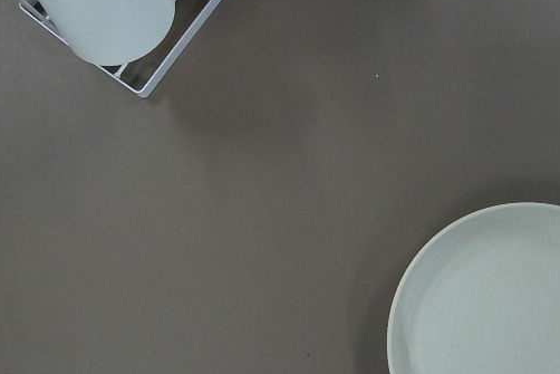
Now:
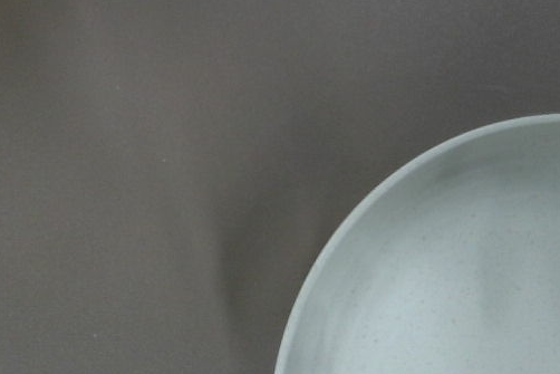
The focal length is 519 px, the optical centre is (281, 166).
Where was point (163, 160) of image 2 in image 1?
[349, 195]
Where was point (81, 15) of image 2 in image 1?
[320, 120]
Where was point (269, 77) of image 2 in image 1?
[405, 163]
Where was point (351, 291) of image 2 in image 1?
[432, 272]
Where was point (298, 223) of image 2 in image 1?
[409, 236]
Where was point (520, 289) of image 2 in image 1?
[517, 287]
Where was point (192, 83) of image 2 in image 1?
[367, 160]
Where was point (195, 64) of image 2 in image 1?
[370, 151]
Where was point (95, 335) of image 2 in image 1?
[307, 271]
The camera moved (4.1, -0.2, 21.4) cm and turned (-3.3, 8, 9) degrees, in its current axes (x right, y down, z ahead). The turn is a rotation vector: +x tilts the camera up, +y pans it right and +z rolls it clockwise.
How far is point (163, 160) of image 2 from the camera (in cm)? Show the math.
Match in image 1: (349, 195)
Lens distortion: small
Without the rotation = (349, 195) rotated by (3.3, -8, -9) degrees = (278, 160)
Disparity in x = 278 − 163 = 115 px
Pixels from centre = 278 − 281 = -3 px
Depth = (focal length × move right − pixels from centre × move ahead) ÷ disparity = (519 × 4.1 − (-3) × 21.4) ÷ 115 = (2127.9 − (-64.2)) ÷ 115 = 2192.1 ÷ 115 = 19.1 cm
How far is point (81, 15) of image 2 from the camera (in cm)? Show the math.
Match in image 1: (320, 120)
Lens distortion: small
Without the rotation = (320, 120) rotated by (3.3, -8, -9) degrees = (238, 90)
Disparity in x = 238 − 81 = 157 px
Pixels from centre = 238 − 281 = -43 px
Depth = (focal length × move right − pixels from centre × move ahead) ÷ disparity = (519 × 4.1 − (-43) × 21.4) ÷ 157 = (2127.9 − (-920.2)) ÷ 157 = 3048.1 ÷ 157 = 19.4 cm
